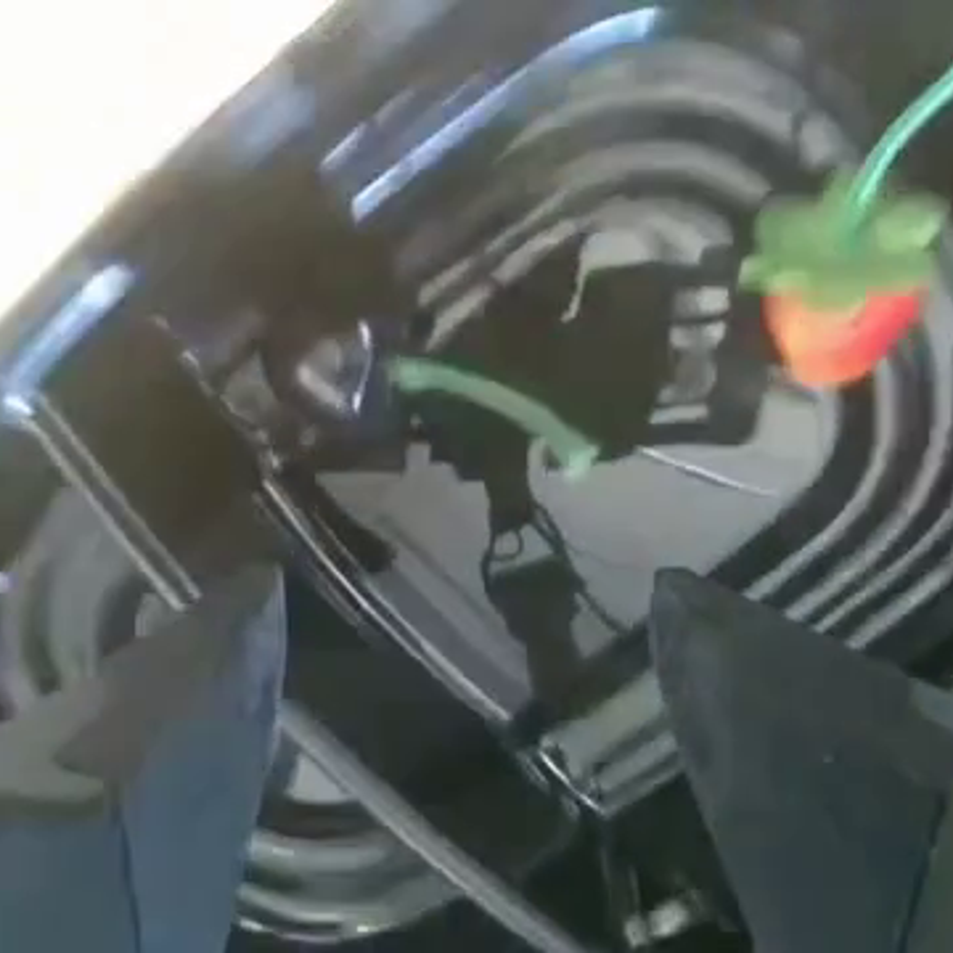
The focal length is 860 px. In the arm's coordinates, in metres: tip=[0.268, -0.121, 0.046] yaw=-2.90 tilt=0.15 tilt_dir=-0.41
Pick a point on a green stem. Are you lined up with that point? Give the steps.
Green stem: at (419, 374)
Where the gripper would land: (485, 500)
Error right in the image: about -0.012 m
Error up in the image: about 0.023 m
Image right, in the arm's axes = (cos(yaw), sin(yaw)) = (cos(-2.90), sin(-2.90)) = (-0.971, -0.239)
Image up, in the arm's axes = (-sin(yaw), cos(yaw)) = (0.239, -0.971)
Move = error right * image right + error up * image up = -0.012 * (-0.971, -0.239) + 0.023 * (0.239, -0.971) = (0.017, -0.019) m
New position = tip + move = (0.268, -0.121) + (0.017, -0.019) = (0.285, -0.140) m
Length of the move = sqrt(0.017^2 + (-0.019)^2) = 0.025 m
Lined up (within 0.02 m)? 0.025 >= 0.02, so no
